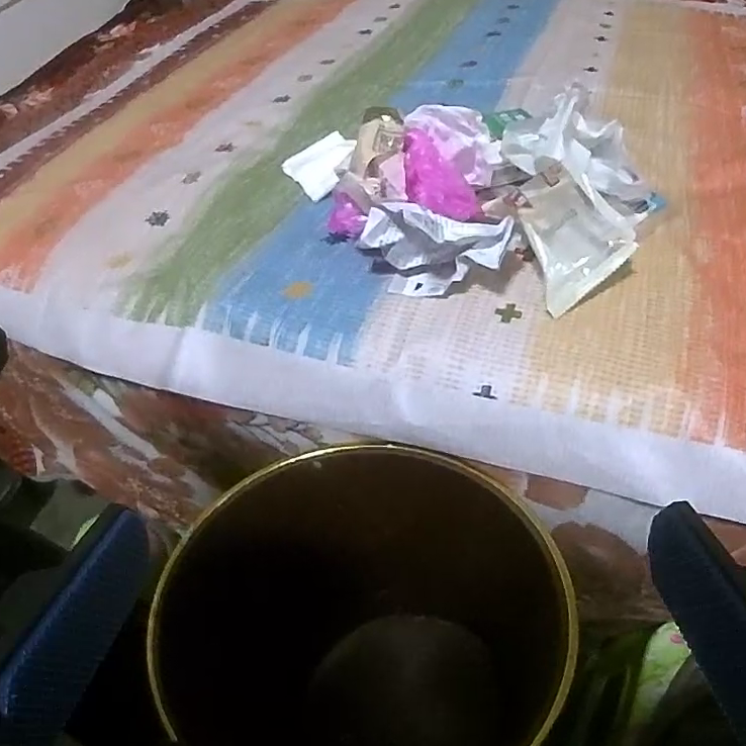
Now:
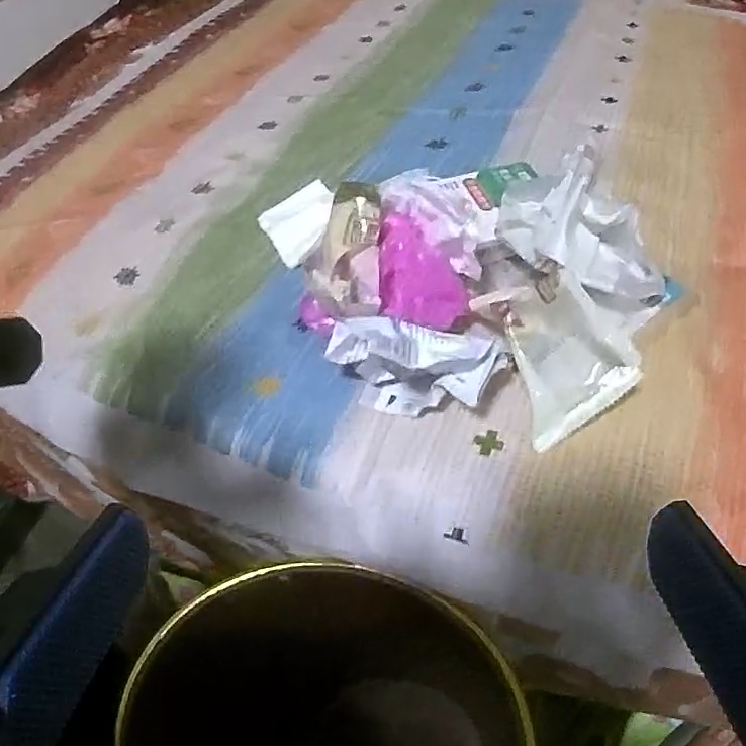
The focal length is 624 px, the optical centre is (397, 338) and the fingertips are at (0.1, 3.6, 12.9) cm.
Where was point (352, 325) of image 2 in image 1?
[385, 210]
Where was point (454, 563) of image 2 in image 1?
[483, 423]
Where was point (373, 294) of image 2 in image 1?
[400, 192]
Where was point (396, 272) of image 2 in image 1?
[420, 174]
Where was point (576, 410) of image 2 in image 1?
[584, 281]
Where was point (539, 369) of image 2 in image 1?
[549, 245]
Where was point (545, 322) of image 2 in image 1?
[551, 209]
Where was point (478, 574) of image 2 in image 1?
[506, 431]
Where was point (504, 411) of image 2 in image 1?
[519, 289]
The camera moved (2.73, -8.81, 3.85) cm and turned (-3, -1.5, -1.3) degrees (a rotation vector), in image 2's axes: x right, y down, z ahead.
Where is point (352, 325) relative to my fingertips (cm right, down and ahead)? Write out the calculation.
Match in image 1: (385, 210)
Lens distortion: small
Corrected for the turn = (385, 210) rotated by (3, 1.5, 1.3) degrees = (405, 176)
Shift in y = 176 - 325 = -149 px
Pixels from centre = 176 - 338 = -162 px
Depth = (focal length * move down - pixels from centre * move ahead) / shift = (624 * (-8.81) - (-162) * 3.85) / (-149) = (-5497.44 - (-623.7)) / (-149) = -4873.74 / (-149) = 32.7 cm
Right of the camera = (x - centre x) * depth / focal length = (352 - 397) * 32.7 / 624 = -2.4 cm
Down from the camera = (y - centre y) * depth / focal length = (325 - 338) * 32.7 / 624 = -0.7 cm
From the fingertips = (right, down, depth) - fingertips = (-2.4, -0.7, 32.7) - (0.1, 3.6, 12.9) = (-2.5, -4.3, 19.8) cm
Between the fingers? no
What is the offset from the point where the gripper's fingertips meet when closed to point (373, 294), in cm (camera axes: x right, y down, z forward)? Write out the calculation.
Match in image 1: (400, 192)
Lens distortion: small
Corrected for the turn = (400, 192) rotated by (3, 1.5, 1.3) degrees = (420, 157)
Shift in y = 157 - 294 = -137 px
Pixels from centre = 157 - 338 = -181 px
Depth = (focal length * move down - pixels from centre * move ahead) / shift = (624 * (-8.81) - (-181) * 3.85) / (-137) = (-5497.44 - (-696.85)) / (-137) = -4800.59 / (-137) = 35.0 cm
Right of the camera = (x - centre x) * depth / focal length = (373 - 397) * 35.0 / 624 = -1.3 cm
Down from the camera = (y - centre y) * depth / focal length = (294 - 338) * 35.0 / 624 = -2.5 cm
From the fingertips = (right, down, depth) - fingertips = (-1.3, -2.5, 35.0) - (0.1, 3.6, 12.9) = (-1.4, -6.1, 22.1) cm
Between the fingers? no
